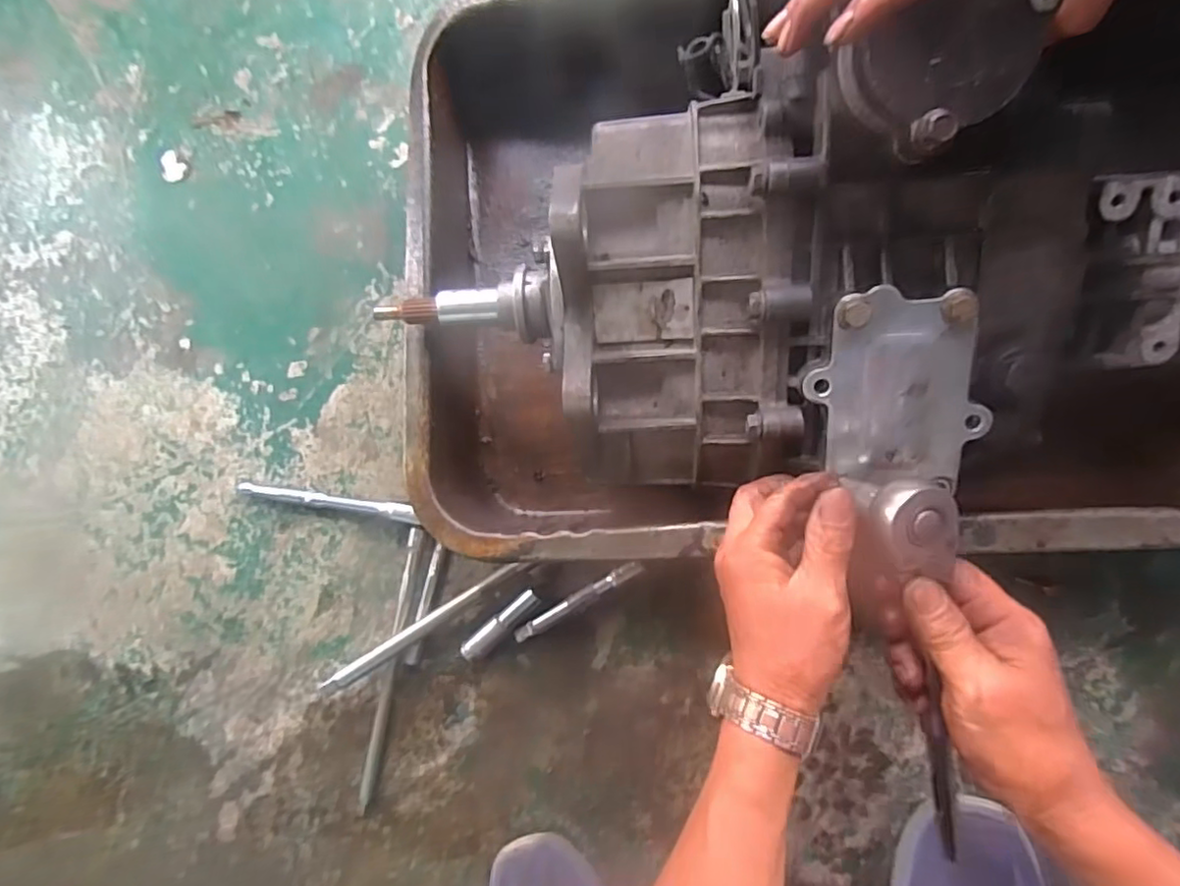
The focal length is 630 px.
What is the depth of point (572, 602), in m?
0.52
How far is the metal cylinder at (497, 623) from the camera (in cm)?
53.6
